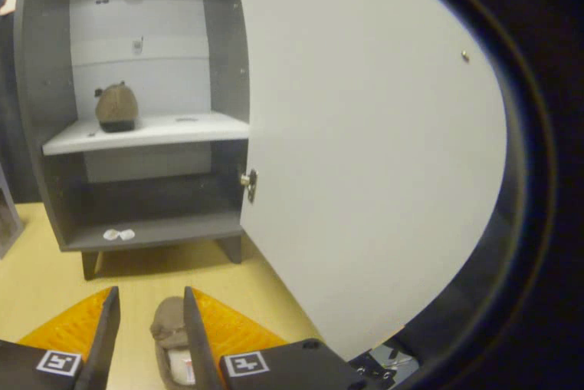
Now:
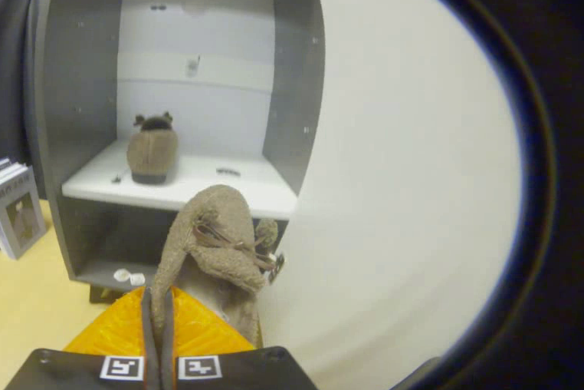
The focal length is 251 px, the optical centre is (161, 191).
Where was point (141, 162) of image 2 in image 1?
[111, 111]
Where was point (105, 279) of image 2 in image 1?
[95, 241]
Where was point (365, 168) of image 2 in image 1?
[294, 73]
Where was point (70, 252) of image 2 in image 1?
[58, 220]
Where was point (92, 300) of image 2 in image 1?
[87, 277]
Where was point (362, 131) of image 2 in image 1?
[284, 51]
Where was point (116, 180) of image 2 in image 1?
[91, 135]
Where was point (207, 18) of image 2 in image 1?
[144, 5]
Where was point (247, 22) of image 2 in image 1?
[180, 4]
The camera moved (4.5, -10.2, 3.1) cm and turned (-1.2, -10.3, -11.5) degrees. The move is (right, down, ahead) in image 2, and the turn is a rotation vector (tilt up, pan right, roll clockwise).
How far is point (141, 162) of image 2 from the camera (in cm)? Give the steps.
In image 1: (111, 111)
Lens distortion: too large to triangulate
Depth ≈ 32.2 cm
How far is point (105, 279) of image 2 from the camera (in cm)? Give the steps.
In image 1: (95, 241)
Lens distortion: too large to triangulate
Depth ≈ 41.4 cm
